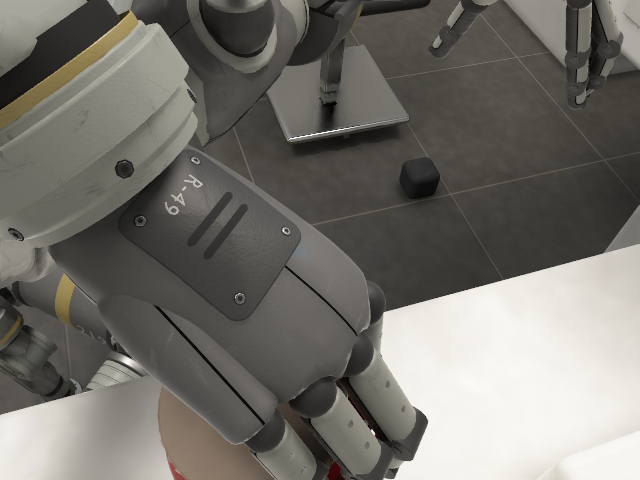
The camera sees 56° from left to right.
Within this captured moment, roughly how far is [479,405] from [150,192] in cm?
51.0

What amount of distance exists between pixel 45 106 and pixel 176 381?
0.071 meters

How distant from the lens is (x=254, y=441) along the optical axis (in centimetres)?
15.2

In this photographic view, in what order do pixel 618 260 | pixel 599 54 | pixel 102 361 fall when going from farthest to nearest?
1. pixel 102 361
2. pixel 618 260
3. pixel 599 54

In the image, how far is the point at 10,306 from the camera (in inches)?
41.65

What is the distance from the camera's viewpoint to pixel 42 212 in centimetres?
12.8

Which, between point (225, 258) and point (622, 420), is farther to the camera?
point (622, 420)

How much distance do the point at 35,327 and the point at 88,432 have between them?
1136 mm

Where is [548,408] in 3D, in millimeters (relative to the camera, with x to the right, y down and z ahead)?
(225, 166, 587)

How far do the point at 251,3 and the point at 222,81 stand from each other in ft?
0.241

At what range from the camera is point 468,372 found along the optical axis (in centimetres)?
60.5

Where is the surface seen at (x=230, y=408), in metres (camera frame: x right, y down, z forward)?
(-0.022, 0.042, 0.148)

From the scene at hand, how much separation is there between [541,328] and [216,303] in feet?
1.857

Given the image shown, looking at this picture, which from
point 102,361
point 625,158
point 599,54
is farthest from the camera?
point 625,158

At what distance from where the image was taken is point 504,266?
1.766 metres

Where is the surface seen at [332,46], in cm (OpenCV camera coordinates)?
(1.5, -23.2, 71.4)

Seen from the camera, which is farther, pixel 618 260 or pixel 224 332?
pixel 618 260

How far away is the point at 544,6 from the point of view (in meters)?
2.415

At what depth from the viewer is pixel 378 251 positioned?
1.770 metres

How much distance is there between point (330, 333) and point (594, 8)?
1.001 feet

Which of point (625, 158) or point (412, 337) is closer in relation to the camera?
point (412, 337)

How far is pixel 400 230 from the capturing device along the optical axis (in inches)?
71.82

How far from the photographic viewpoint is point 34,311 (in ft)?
5.173
